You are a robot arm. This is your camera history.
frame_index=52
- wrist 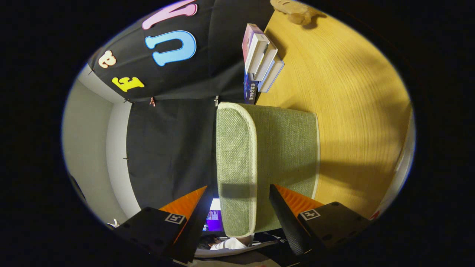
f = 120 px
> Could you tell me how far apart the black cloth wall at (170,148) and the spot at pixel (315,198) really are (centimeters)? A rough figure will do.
115 centimeters
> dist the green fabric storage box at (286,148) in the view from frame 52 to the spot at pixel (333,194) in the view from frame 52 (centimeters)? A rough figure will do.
13 centimeters
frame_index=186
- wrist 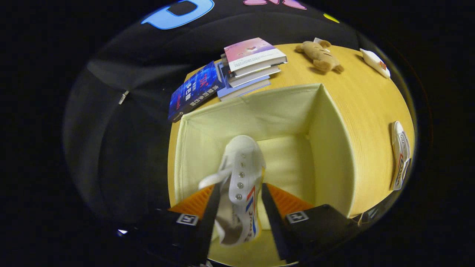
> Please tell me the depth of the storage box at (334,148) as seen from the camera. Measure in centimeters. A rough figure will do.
11 centimeters
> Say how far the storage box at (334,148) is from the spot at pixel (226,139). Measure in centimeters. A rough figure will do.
19 centimeters
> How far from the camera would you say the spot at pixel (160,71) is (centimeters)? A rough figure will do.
51 centimeters
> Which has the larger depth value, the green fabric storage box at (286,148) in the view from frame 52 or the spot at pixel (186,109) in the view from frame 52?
the spot at pixel (186,109) in the view from frame 52
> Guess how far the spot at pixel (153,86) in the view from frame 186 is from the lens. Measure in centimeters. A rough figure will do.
59 centimeters
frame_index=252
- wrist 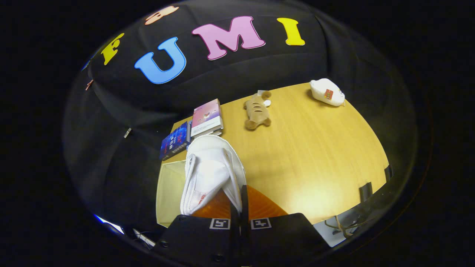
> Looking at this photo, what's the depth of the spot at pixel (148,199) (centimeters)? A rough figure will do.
63 centimeters
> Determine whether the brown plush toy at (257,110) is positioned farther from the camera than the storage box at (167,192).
yes
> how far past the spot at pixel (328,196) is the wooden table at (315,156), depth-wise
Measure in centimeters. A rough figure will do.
10 centimeters
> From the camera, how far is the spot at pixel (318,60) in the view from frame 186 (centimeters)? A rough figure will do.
24 centimeters
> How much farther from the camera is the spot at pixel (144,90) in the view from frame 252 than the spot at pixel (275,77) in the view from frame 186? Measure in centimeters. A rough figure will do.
25 centimeters
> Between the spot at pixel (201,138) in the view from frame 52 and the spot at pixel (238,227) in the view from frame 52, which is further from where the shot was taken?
the spot at pixel (201,138) in the view from frame 52
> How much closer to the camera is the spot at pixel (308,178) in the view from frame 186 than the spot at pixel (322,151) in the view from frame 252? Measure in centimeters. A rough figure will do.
16 centimeters
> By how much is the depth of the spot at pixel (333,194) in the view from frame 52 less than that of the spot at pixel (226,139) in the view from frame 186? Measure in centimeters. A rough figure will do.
10 centimeters
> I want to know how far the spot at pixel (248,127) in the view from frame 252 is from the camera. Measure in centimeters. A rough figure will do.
52 centimeters
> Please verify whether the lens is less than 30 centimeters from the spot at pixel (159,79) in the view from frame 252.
no
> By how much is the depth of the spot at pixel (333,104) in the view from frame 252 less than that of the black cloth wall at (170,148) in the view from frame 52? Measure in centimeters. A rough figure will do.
56 centimeters
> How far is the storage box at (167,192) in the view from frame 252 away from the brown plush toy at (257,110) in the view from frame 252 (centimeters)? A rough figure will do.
53 centimeters
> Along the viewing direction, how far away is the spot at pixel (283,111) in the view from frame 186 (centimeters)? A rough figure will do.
17 centimeters
